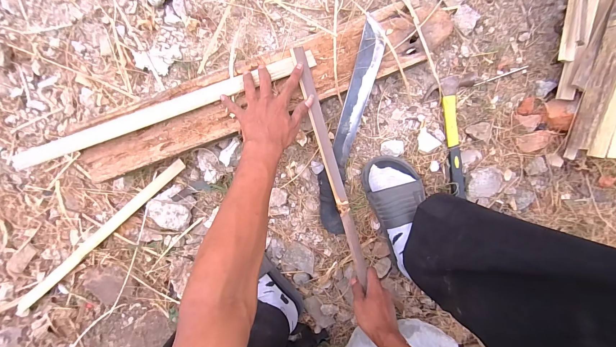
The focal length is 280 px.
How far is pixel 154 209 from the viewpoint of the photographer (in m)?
0.54

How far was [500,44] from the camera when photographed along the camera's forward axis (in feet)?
1.73

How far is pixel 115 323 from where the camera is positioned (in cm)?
64.5

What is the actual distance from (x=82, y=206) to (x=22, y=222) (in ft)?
0.51

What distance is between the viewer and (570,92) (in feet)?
1.60

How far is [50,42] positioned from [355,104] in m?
0.60

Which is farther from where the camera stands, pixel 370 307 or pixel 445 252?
pixel 370 307

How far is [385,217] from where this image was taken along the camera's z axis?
1.697ft

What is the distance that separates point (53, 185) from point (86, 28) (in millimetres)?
329

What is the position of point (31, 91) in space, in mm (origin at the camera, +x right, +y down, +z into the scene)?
(-563, -167, 566)

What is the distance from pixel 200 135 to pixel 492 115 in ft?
1.81

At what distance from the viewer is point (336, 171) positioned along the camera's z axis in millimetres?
504

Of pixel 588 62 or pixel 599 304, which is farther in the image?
pixel 588 62

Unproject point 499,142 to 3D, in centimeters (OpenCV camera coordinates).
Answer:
(37.2, -6.1, 54.0)

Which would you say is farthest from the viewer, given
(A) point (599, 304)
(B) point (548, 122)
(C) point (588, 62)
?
(B) point (548, 122)

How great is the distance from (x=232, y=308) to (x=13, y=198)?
2.244ft

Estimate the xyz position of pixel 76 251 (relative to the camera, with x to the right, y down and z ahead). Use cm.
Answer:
(-50.5, 17.0, 60.7)

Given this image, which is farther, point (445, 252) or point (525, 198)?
point (525, 198)

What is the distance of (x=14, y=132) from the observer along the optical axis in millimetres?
585

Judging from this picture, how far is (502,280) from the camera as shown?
1.035 ft

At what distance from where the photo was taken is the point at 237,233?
0.30 m

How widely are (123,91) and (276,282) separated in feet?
1.60

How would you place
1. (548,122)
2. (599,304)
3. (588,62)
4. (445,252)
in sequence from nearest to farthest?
(599,304), (445,252), (588,62), (548,122)
